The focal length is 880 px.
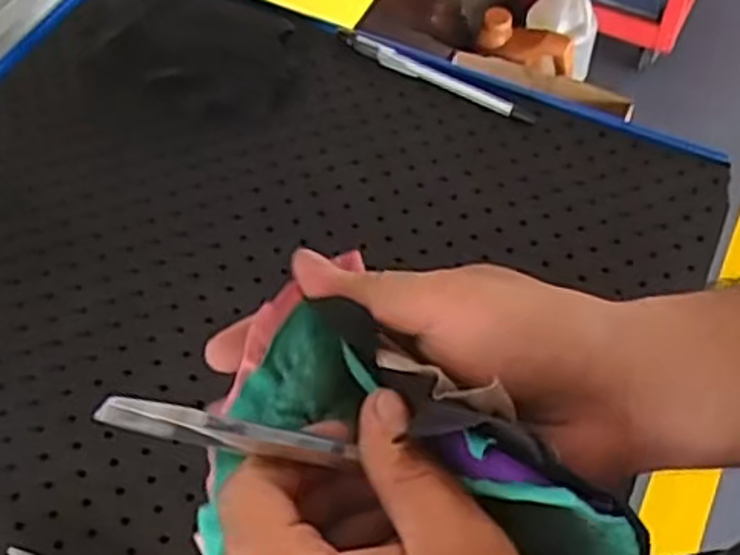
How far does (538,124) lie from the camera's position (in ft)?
1.862

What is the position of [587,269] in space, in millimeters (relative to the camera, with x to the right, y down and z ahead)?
(127, -4, 503)

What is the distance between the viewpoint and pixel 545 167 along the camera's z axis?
1.797ft

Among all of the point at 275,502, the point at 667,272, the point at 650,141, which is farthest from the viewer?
the point at 650,141

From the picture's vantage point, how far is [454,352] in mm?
293

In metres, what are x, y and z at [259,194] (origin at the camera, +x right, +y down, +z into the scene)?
(-0.065, -0.049, 0.537)

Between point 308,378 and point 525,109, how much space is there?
325 millimetres

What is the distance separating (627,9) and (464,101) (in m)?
1.502

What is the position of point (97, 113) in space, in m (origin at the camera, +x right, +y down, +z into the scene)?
(-0.171, -0.103, 0.574)

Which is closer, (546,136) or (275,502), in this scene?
(275,502)

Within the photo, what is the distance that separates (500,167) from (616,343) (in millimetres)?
274

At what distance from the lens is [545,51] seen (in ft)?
5.356

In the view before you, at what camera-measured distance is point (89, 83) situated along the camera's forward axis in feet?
1.911

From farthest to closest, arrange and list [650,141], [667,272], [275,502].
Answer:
[650,141] → [667,272] → [275,502]

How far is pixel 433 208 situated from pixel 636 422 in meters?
0.250

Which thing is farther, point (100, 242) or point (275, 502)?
point (100, 242)

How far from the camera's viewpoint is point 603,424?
0.298 m

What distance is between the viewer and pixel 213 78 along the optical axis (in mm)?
571

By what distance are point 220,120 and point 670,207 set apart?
0.938 ft

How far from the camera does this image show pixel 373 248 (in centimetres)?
51.2

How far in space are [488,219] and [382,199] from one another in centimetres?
6.4

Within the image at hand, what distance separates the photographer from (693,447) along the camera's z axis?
0.306 meters
